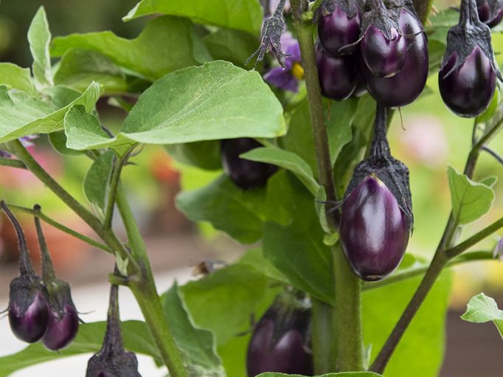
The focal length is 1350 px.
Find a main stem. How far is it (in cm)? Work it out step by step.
Position in the image: (341, 268)
Edge pixels: (303, 23), (353, 368)
Span in the image = sqrt((353 - 303)**2 + (368 - 23)**2) = 349 px
Actual span ~ 17.8 cm
Depth = focal length * actual span / span in the image = 1350 * 17.8 / 349 = 68.9 cm
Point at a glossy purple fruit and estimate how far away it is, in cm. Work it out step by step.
Position in the image: (373, 229)
Edge pixels: (370, 175), (376, 280)
Span in the image = sqrt((376 - 370)**2 + (280 - 175)**2) = 105 px
Actual span ~ 4.9 cm
Depth = focal length * actual span / span in the image = 1350 * 4.9 / 105 = 63.0 cm
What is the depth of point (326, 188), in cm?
65.4
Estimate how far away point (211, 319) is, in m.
0.836
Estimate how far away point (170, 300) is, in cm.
76.1
